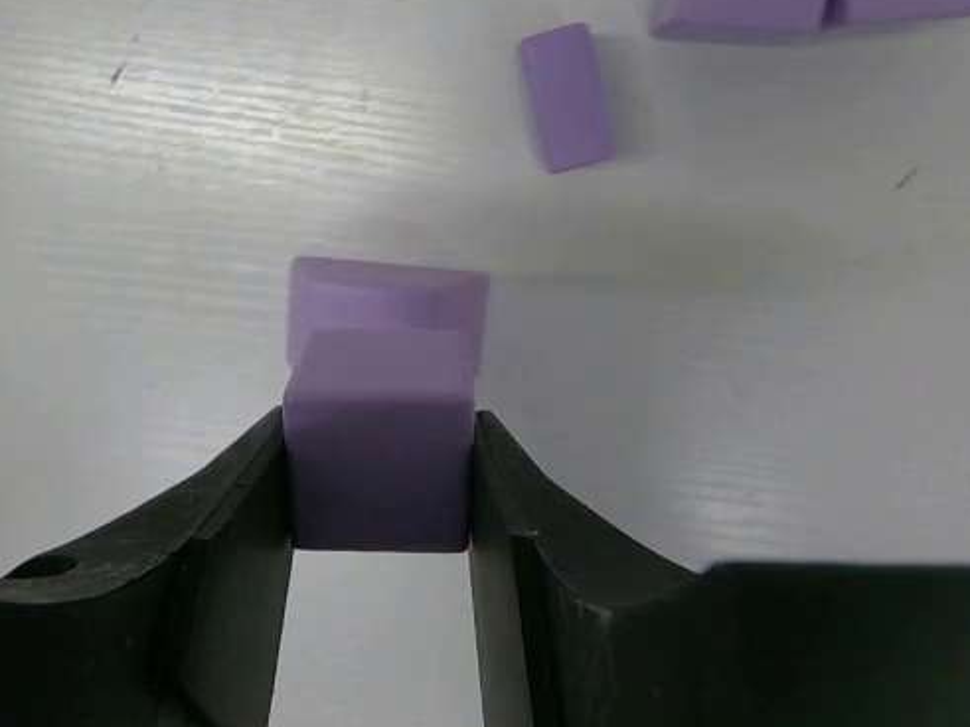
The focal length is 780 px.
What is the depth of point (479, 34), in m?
0.19
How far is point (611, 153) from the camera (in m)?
0.17
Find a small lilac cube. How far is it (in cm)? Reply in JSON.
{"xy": [380, 402], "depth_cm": 12.0}
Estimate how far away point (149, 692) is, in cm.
6.4
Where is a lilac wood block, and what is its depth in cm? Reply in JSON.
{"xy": [560, 58], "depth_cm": 16.5}
